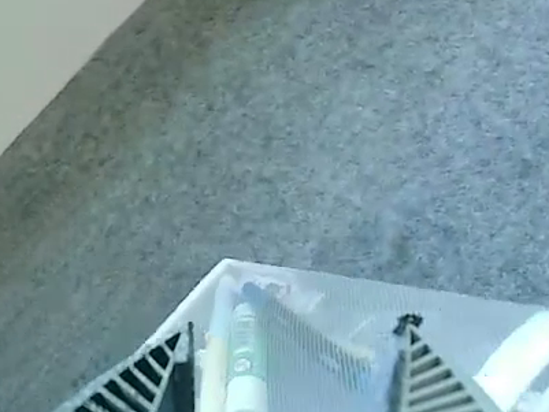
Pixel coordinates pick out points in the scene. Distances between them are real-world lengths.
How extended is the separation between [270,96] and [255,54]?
0.05 meters

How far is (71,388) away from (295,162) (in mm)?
212

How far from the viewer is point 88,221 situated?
457mm

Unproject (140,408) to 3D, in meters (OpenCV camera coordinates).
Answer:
(-0.024, 0.036, 0.106)

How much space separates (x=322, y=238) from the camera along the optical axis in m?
0.39

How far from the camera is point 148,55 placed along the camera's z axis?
1.790 feet

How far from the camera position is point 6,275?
1.470ft

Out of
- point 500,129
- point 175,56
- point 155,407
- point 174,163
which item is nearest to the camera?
point 155,407

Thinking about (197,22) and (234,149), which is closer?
(234,149)

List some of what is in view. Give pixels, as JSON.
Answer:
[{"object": "pouch", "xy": [332, 297]}]

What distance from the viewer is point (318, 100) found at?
463mm

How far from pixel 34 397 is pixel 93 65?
30.6cm

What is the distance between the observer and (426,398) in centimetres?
10.4

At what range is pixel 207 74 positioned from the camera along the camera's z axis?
512 millimetres

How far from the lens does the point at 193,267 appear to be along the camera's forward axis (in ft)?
1.34

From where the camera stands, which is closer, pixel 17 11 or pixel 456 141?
pixel 456 141

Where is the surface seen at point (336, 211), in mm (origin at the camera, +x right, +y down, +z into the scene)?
(39, 4, 402)

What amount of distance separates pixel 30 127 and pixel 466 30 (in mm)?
360
